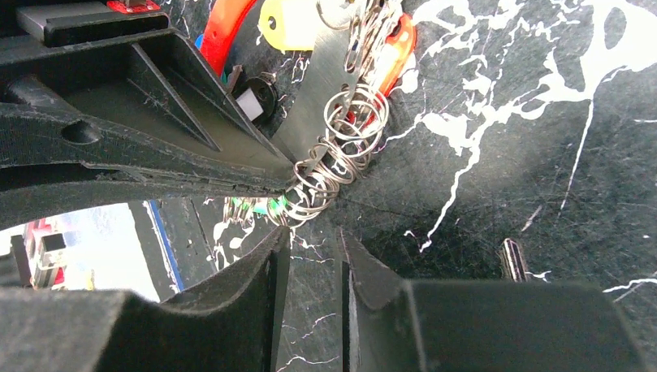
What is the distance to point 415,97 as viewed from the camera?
13.0 centimetres

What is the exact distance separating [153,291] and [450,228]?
1.020 ft

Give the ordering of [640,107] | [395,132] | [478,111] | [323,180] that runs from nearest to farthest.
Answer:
1. [640,107]
2. [478,111]
3. [395,132]
4. [323,180]

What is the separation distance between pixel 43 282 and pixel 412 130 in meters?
0.927

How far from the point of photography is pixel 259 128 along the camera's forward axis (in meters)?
0.194

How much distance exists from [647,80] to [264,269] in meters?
0.112

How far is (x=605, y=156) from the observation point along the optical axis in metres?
0.094

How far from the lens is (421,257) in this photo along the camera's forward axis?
5.37 inches

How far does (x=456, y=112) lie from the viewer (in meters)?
0.120

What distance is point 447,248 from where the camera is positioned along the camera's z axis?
129 mm

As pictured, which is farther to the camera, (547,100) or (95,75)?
(95,75)

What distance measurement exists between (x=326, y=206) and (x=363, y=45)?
0.073 meters

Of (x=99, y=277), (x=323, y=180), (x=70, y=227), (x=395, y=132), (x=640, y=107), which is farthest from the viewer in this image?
(x=70, y=227)

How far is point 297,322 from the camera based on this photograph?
194mm

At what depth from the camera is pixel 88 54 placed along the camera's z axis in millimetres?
117

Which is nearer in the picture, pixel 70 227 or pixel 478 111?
pixel 478 111

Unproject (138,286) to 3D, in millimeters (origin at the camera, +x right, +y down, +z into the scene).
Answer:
(-201, 106, 368)

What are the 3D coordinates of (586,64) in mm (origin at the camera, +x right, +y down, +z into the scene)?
(70, -33, 95)

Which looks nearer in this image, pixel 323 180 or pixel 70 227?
pixel 323 180

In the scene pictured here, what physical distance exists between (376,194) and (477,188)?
0.136 ft

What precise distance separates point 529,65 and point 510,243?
0.180 feet

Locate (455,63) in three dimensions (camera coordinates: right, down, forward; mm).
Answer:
(43, -41, 119)

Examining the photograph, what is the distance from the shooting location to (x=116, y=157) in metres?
0.115
